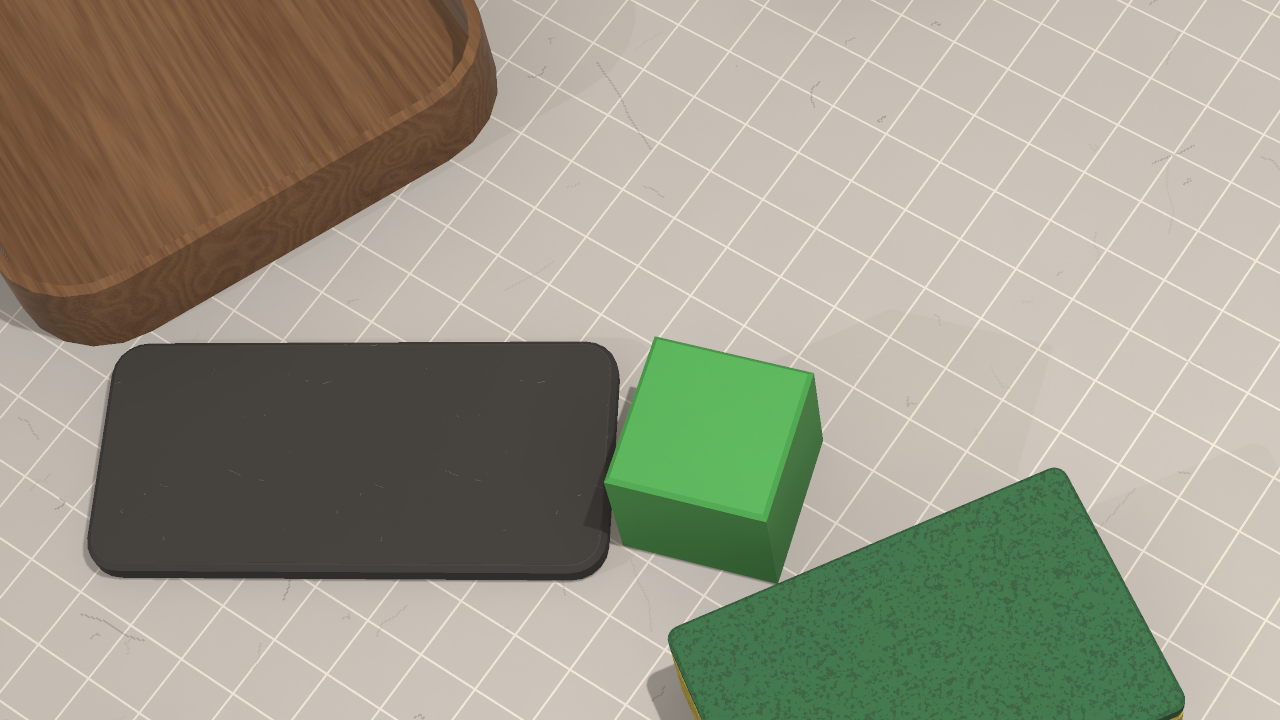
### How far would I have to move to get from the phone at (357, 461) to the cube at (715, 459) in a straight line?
Around 111 millimeters

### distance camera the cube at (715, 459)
Around 745 millimeters

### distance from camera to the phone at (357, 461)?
Around 797 millimeters

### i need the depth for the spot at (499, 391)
Around 802 millimeters

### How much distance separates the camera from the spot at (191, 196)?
Around 849 millimeters

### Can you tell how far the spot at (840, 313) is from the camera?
Around 810 millimeters

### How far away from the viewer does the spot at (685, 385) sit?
Around 755 millimeters

